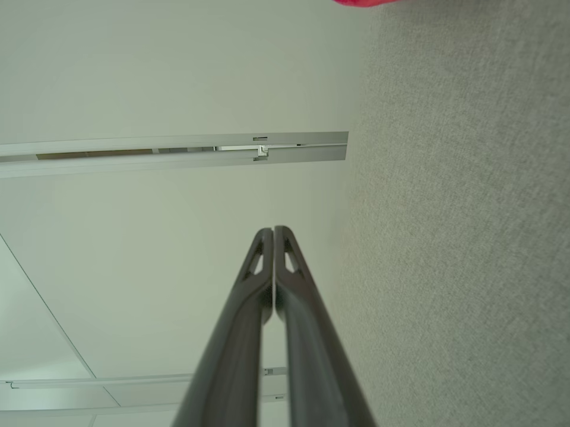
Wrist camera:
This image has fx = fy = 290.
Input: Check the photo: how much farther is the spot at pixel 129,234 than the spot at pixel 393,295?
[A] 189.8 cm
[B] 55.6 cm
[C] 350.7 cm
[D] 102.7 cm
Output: [B] 55.6 cm
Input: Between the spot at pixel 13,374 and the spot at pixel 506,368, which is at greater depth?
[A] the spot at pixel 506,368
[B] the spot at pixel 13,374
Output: [B] the spot at pixel 13,374
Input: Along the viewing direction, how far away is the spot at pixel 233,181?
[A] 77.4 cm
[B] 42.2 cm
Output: [A] 77.4 cm
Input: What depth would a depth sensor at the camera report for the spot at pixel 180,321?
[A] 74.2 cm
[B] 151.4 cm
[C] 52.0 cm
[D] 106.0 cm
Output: [D] 106.0 cm
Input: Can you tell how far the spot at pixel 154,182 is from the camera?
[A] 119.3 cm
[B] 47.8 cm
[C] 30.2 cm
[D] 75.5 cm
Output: [D] 75.5 cm
